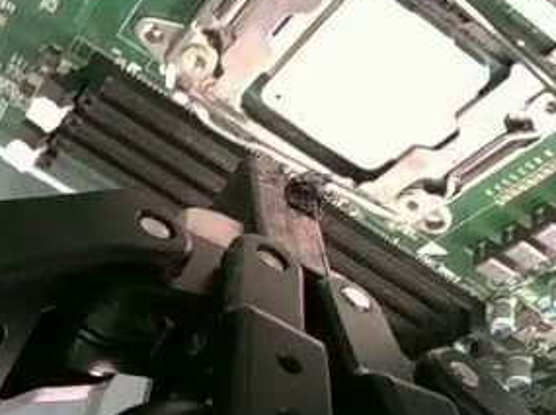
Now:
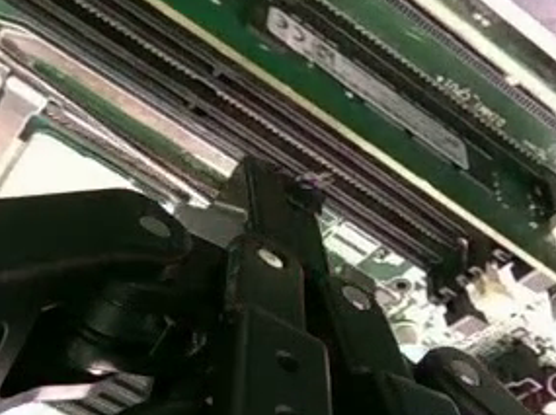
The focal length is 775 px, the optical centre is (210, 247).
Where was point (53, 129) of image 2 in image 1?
out of view
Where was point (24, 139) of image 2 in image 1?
out of view
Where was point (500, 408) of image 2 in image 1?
on the gripper
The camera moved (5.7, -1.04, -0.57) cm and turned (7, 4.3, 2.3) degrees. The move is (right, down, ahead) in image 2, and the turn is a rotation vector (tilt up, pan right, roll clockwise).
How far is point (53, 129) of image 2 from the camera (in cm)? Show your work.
Same point in image 1: out of view, so can't triangulate
Depth ≈ 17.7 cm
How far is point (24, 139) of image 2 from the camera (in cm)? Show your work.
Same point in image 1: out of view, so can't triangulate
Depth ≈ 17.9 cm
